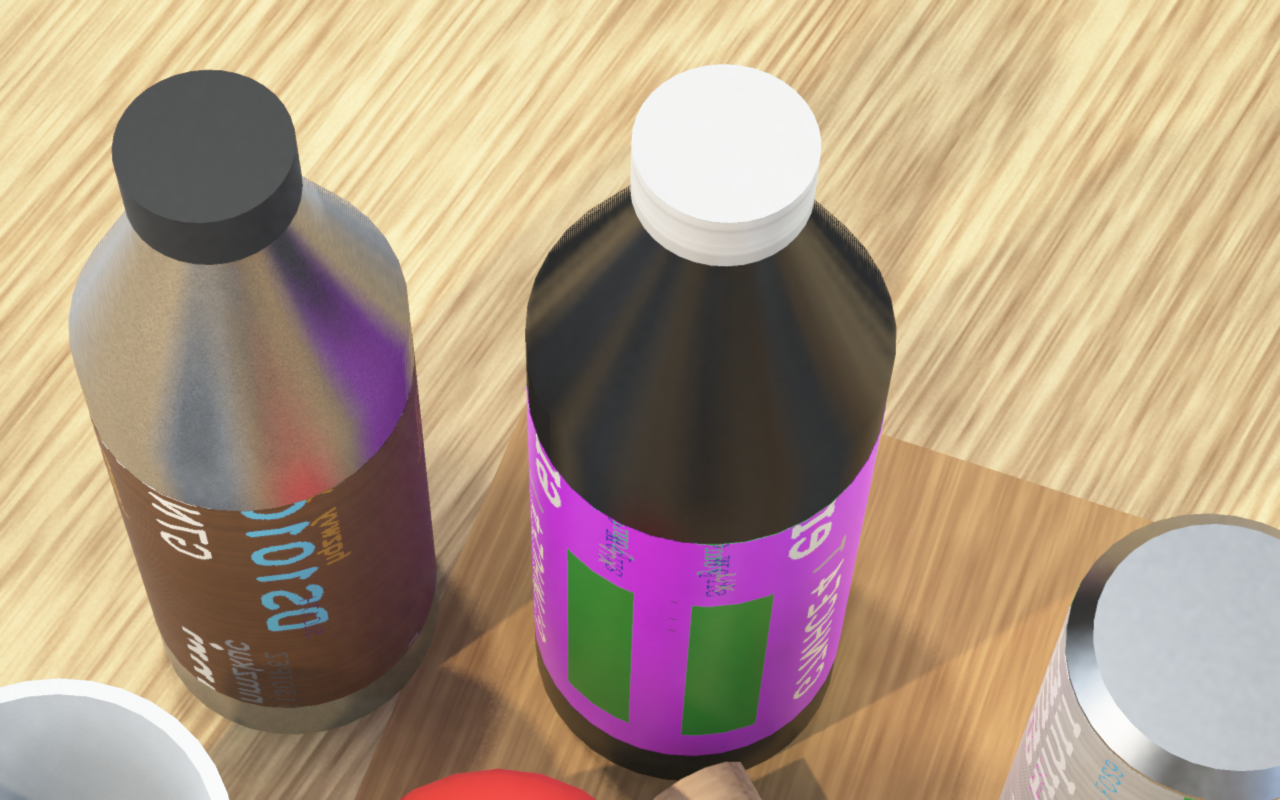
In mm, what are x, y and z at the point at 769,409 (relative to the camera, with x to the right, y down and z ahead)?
(22, 2, 476)

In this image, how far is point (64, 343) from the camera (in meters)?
0.652

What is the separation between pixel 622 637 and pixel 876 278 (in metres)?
0.093

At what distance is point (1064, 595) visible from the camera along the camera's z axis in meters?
0.626

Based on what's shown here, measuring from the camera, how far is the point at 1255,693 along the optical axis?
1.544ft

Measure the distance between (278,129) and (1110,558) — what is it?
0.158 m

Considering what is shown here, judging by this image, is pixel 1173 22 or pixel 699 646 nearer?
pixel 699 646

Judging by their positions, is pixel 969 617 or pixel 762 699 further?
pixel 969 617

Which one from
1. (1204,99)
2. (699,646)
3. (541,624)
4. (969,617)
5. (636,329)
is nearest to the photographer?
(636,329)

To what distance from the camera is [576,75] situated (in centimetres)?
69.1

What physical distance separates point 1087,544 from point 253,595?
0.195 m

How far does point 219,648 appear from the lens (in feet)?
1.876

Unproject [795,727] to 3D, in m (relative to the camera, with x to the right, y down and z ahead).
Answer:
(0.033, 0.070, 0.602)

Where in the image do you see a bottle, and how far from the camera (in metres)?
(702, 434), 0.478 metres

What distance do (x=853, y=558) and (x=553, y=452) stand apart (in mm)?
80

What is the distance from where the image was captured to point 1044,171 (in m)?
0.680

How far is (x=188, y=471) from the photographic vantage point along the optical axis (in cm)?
50.1

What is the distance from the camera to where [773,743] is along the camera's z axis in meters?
0.600
